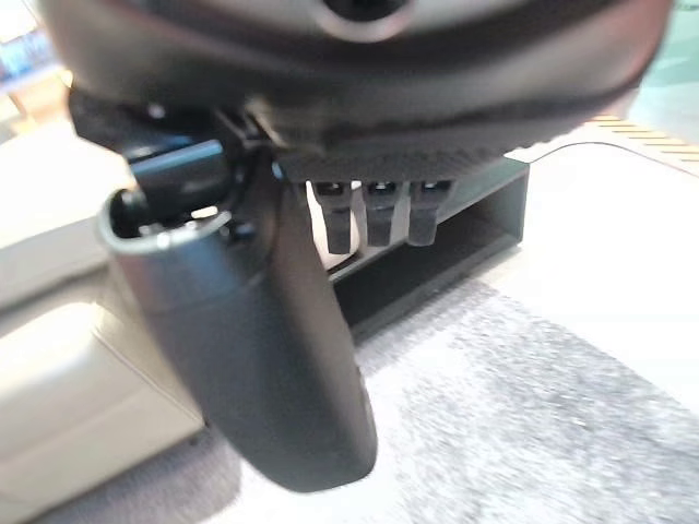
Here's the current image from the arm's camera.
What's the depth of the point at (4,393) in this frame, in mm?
411 mm
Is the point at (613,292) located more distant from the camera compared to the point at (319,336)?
yes
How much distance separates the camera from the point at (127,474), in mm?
609 mm
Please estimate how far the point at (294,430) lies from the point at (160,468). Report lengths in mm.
702 mm
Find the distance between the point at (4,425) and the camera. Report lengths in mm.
428 mm
